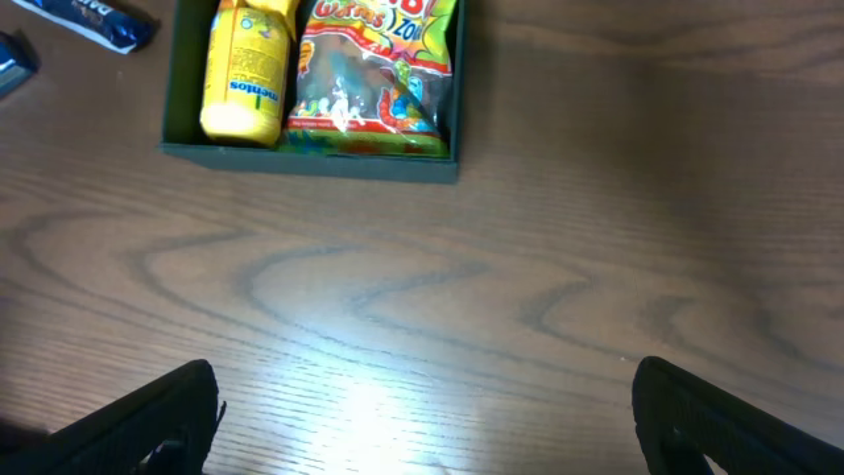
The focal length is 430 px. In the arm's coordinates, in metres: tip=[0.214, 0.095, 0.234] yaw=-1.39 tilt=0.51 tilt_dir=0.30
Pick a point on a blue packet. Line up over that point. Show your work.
Blue packet: pixel (121, 32)
Spot straight below the gripper: (439, 305)
Offset right in the image ~ -0.258 m
Offset up in the image ~ 0.218 m
Image right, in the arm's axes = (cos(yaw), sin(yaw)) = (cos(-1.39), sin(-1.39)) = (0.180, -0.984)
Image up, in the arm's axes = (-sin(yaw), cos(yaw)) = (0.984, 0.180)
Move = offset right * image right + offset up * image up = -0.258 * (0.180, -0.984) + 0.218 * (0.984, 0.180) = (0.168, 0.293) m
New position = tip + move = (0.214, 0.095) + (0.168, 0.293) = (0.382, 0.388) m
Length of the move = sqrt(0.168**2 + 0.293**2) = 0.338 m
Lined up before moving (within 0.02 m)? 0.338 >= 0.02, so no
